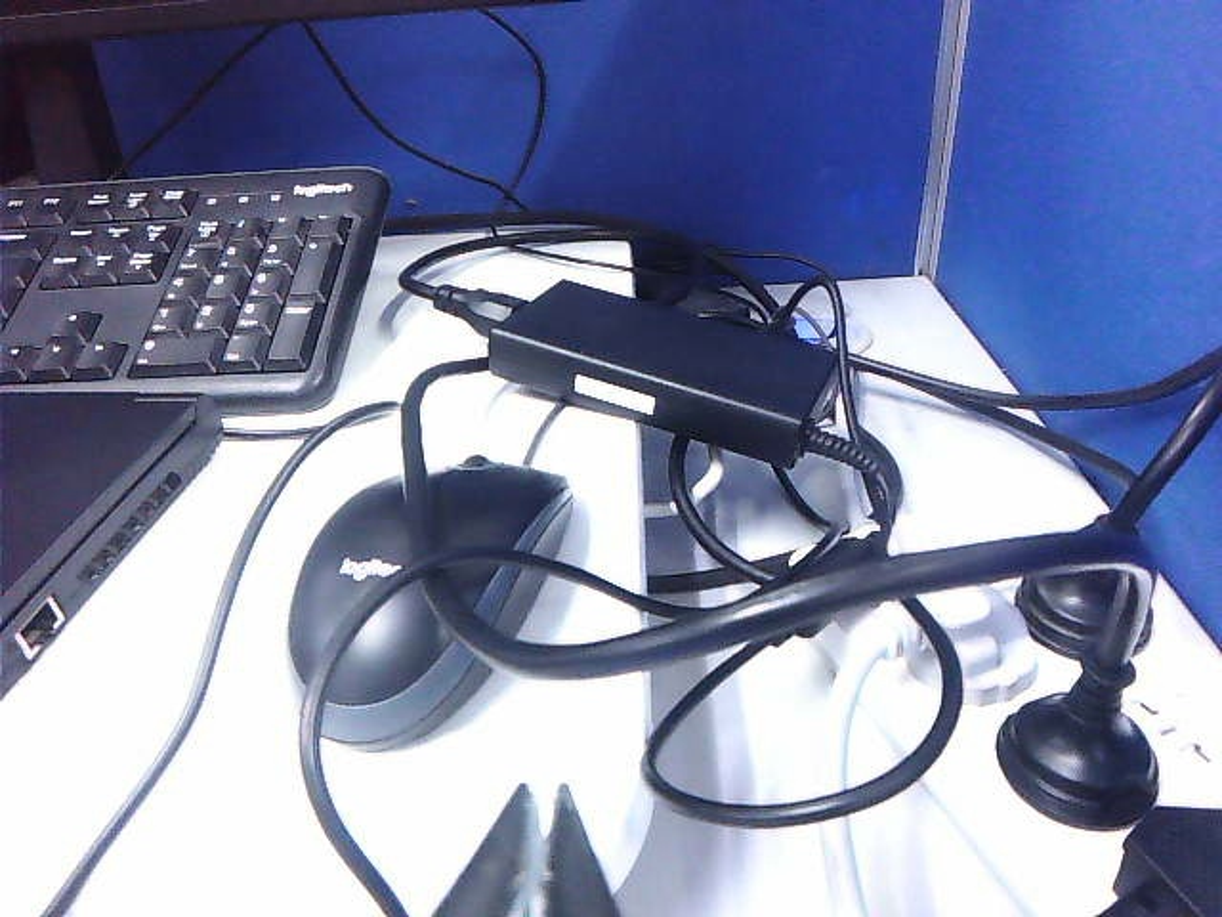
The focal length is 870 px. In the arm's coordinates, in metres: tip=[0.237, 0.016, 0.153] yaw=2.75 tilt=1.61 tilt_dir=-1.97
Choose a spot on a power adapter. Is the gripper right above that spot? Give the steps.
Power adapter: at (732, 386)
Going straight down, the gripper lands: below the image
Error right in the image ≈ 0.041 m
Error up in the image ≈ 0.227 m
Image right, in the arm's axes = (cos(yaw), sin(yaw)) = (cos(2.75), sin(2.75)) = (-0.924, 0.382)
Image up, in the arm's axes = (-sin(yaw), cos(yaw)) = (-0.382, -0.924)
Move = error right × image right + error up × image up = 0.041 × (-0.924, 0.382) + 0.227 × (-0.382, -0.924) = (-0.125, -0.194) m
Goal = tip + move = (0.237, 0.016) + (-0.125, -0.194) = (0.112, -0.178) m
Distance to move = √((-0.125)² + (-0.194)²) = 0.231 m
Lined up (within 0.02 m)? 0.231 ≥ 0.02, so no
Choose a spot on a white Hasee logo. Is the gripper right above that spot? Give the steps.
White Hasee logo: at (354, 568)
Going straight down, the gripper lands: below the image
Error right in the image ≈ -0.062 m
Error up in the image ≈ 0.106 m
Image right, in the arm's axes = (cos(yaw), sin(yaw)) = (cos(2.75), sin(2.75)) = (-0.924, 0.382)
Image up, in the arm's axes = (-sin(yaw), cos(yaw)) = (-0.382, -0.924)
Move = error right × image right + error up × image up = -0.062 × (-0.924, 0.382) + 0.106 × (-0.382, -0.924) = (0.017, -0.122) m
Goal = tip + move = (0.237, 0.016) + (0.017, -0.122) = (0.254, -0.106) m
Distance to move = √(0.017² + (-0.122)²) = 0.123 m
Lined up (within 0.02 m)? 0.123 ≥ 0.02, so no
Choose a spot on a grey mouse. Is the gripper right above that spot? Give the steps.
Grey mouse: at (405, 677)
Going straight down, the gripper lands: below the image
Error right in the image ≈ -0.048 m
Error up in the image ≈ 0.084 m
Image right, in the arm's axes = (cos(yaw), sin(yaw)) = (cos(2.75), sin(2.75)) = (-0.924, 0.382)
Image up, in the arm's axes = (-sin(yaw), cos(yaw)) = (-0.382, -0.924)
Move = error right × image right + error up × image up = -0.048 × (-0.924, 0.382) + 0.084 × (-0.382, -0.924) = (0.012, -0.096) m
Goal = tip + move = (0.237, 0.016) + (0.012, -0.096) = (0.249, -0.080) m
Distance to move = √(0.012² + (-0.096)²) = 0.097 m
Lined up (within 0.02 m)? 0.097 ≥ 0.02, so no
